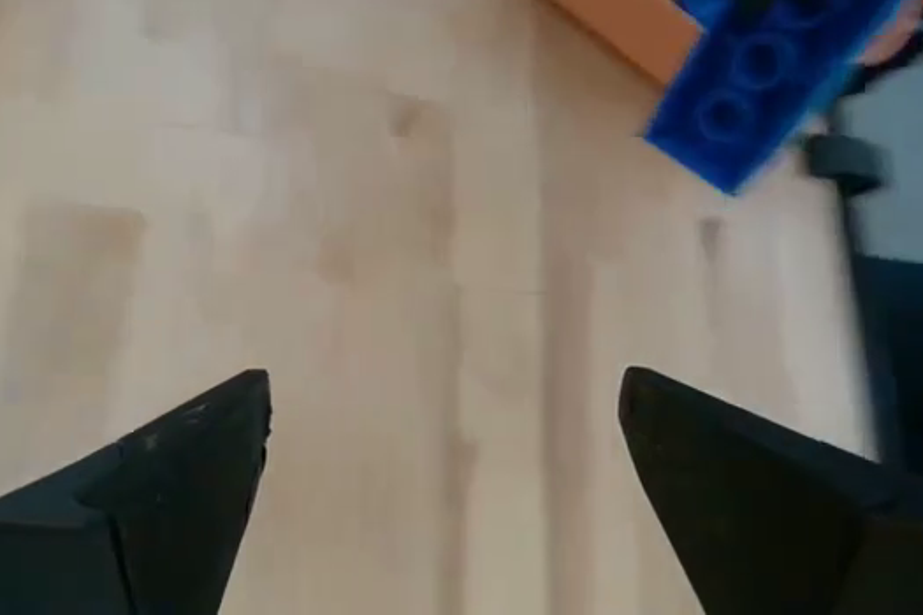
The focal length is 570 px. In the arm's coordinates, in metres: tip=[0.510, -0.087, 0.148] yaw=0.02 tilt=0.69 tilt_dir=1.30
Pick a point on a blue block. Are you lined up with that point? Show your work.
Blue block: pixel (755, 71)
Going straight down, the gripper lands at: (341, 449)
Gap right in the image: about 0.079 m
Gap up in the image: about 0.082 m
Image right, in the arm's axes = (cos(yaw), sin(yaw)) = (cos(0.02), sin(0.02)) = (1.000, 0.020)
Image up, in the arm's axes = (-sin(yaw), cos(yaw)) = (-0.020, 1.000)
Move = gap right * image right + gap up * image up = 0.079 * (1.000, 0.020) + 0.082 * (-0.020, 1.000) = (0.077, 0.084) m
Target = tip + move = (0.510, -0.087) + (0.077, 0.084) = (0.587, -0.003) m
Length of the move = sqrt(0.077^2 + 0.084^2) = 0.114 m
Lined up (within 0.02 m)? 0.114 >= 0.02, so no
